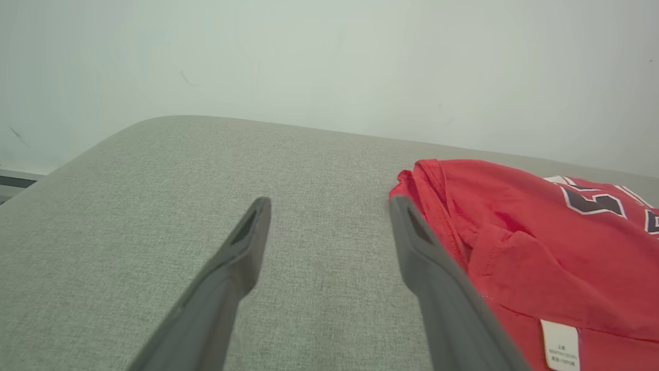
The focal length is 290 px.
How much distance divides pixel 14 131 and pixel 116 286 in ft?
2.644

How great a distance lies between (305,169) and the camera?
343 mm

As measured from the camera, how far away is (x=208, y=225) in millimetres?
250

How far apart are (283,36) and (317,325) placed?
54.9 centimetres

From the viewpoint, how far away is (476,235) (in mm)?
243

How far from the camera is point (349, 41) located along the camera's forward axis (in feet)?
1.886

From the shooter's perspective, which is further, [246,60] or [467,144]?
[467,144]

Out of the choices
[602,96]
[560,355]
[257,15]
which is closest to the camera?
[560,355]

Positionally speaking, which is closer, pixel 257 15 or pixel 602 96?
pixel 257 15

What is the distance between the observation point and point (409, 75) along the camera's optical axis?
0.602m

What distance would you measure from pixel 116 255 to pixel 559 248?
36.6 centimetres

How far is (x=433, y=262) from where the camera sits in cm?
7.8

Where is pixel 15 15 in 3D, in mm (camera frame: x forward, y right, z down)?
(550, -638, -348)

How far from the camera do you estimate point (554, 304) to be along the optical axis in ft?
0.661

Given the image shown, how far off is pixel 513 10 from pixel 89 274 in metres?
0.738

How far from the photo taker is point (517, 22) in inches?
21.79

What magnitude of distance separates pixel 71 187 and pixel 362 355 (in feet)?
1.060

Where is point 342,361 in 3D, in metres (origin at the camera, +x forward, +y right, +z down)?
(0.176, 0.008, 0.111)

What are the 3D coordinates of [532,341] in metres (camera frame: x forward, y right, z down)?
(0.191, 0.140, 0.108)

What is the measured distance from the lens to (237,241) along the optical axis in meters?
0.085

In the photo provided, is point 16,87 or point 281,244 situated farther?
point 16,87

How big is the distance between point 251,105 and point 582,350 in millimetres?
634

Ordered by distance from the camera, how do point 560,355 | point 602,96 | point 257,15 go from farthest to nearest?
point 602,96, point 257,15, point 560,355
